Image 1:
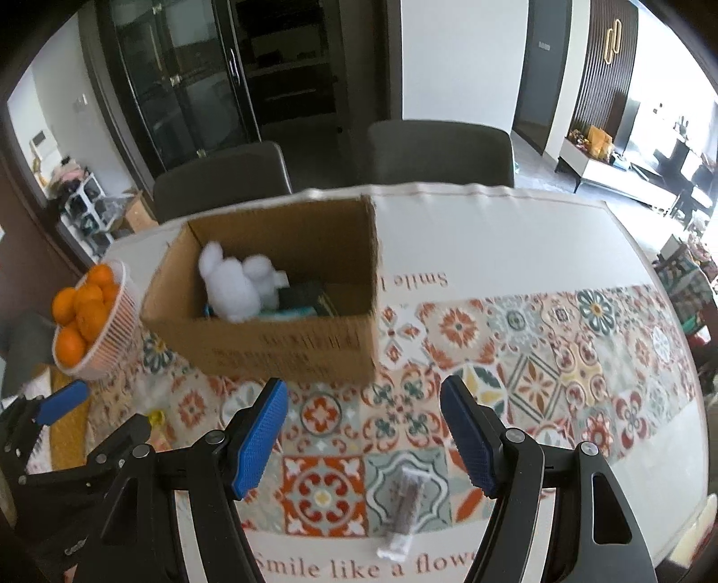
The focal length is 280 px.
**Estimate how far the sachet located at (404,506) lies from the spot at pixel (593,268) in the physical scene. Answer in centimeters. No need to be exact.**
52 cm

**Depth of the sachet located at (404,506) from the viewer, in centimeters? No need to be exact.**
23 cm

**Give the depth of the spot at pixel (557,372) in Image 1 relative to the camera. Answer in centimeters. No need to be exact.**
30 cm

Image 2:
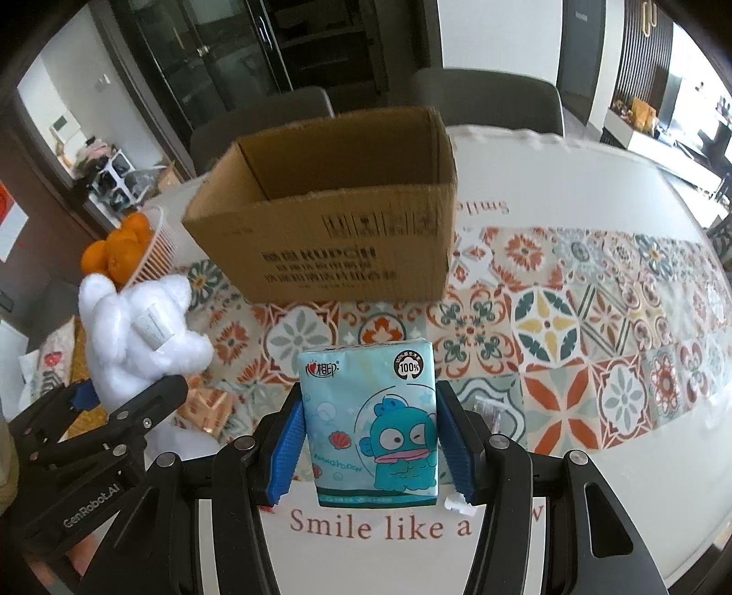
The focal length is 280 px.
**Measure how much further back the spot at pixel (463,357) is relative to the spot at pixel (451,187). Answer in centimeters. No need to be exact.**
10 cm

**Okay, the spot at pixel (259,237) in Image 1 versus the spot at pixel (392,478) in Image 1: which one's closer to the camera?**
the spot at pixel (392,478) in Image 1

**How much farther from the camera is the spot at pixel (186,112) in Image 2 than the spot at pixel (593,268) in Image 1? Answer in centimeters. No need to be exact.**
64 cm

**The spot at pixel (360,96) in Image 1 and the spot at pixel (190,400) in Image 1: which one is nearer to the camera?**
the spot at pixel (190,400) in Image 1

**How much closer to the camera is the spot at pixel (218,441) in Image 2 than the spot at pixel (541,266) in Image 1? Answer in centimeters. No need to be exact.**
14 cm

